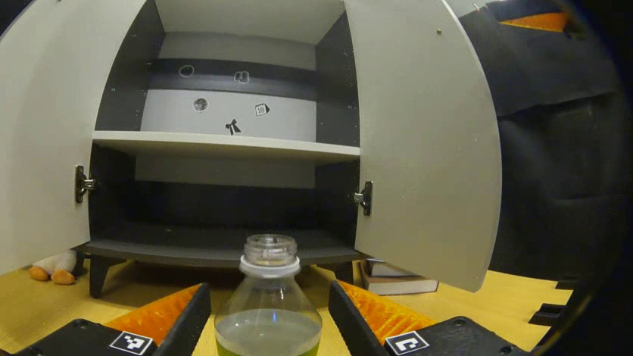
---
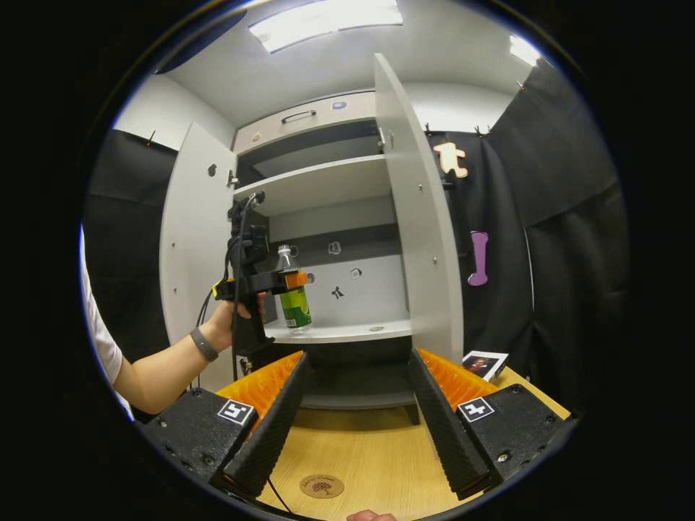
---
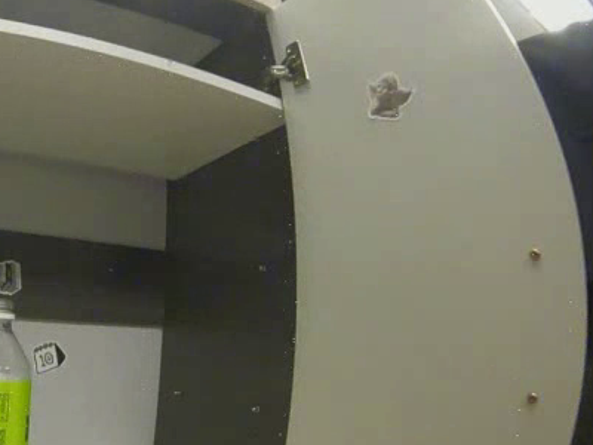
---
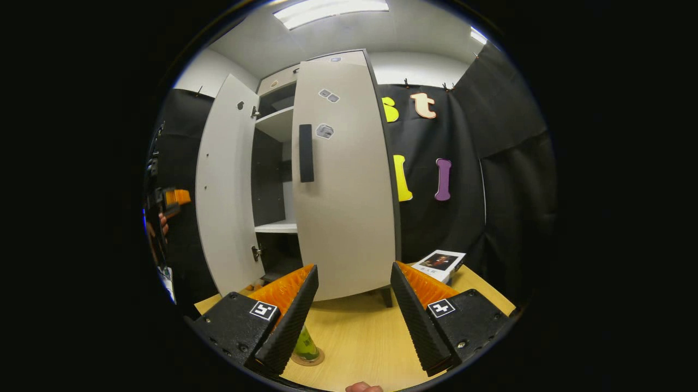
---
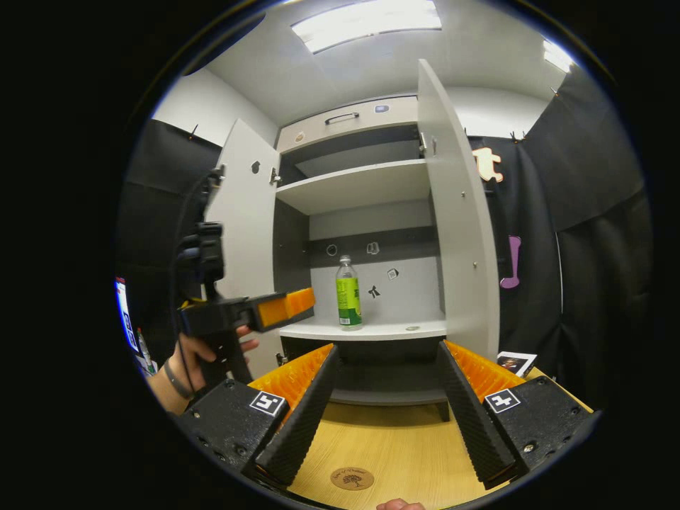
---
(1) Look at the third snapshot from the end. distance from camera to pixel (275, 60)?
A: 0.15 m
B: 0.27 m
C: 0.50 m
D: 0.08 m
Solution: C: 0.50 m
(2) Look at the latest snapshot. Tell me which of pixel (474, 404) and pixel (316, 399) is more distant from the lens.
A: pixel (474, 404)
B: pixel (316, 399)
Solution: B: pixel (316, 399)
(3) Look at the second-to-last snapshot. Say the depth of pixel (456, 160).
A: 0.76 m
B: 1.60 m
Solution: A: 0.76 m
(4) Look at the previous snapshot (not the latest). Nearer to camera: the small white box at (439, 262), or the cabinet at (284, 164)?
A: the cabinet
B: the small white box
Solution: B: the small white box
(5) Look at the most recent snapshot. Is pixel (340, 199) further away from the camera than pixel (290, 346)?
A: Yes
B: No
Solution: A: Yes
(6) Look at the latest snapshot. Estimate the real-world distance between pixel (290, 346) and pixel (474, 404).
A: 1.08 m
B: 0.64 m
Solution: B: 0.64 m
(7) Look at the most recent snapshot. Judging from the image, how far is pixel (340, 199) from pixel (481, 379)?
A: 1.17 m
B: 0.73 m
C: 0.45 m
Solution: B: 0.73 m
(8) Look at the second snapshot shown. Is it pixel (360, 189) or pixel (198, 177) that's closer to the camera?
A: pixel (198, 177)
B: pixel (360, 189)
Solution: A: pixel (198, 177)
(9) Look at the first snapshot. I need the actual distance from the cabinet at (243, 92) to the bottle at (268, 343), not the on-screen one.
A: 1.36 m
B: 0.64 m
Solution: B: 0.64 m
